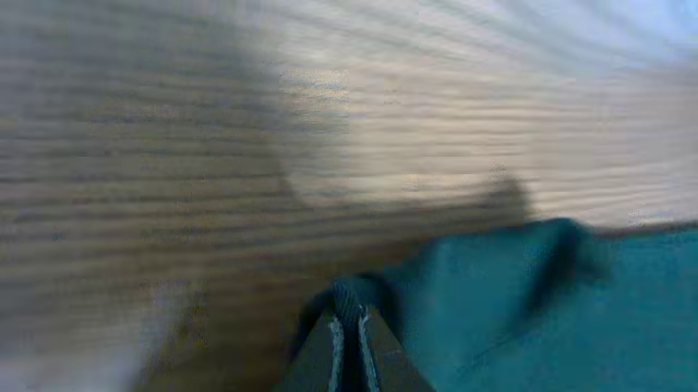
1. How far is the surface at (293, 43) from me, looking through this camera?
I'd say 5.6 inches.
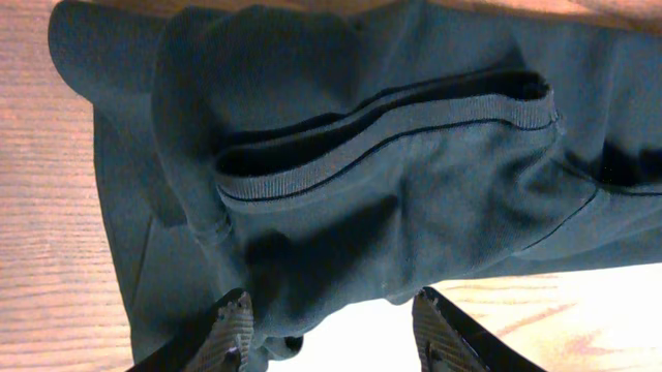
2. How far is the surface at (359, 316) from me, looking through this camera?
I'd say 8.3 inches.
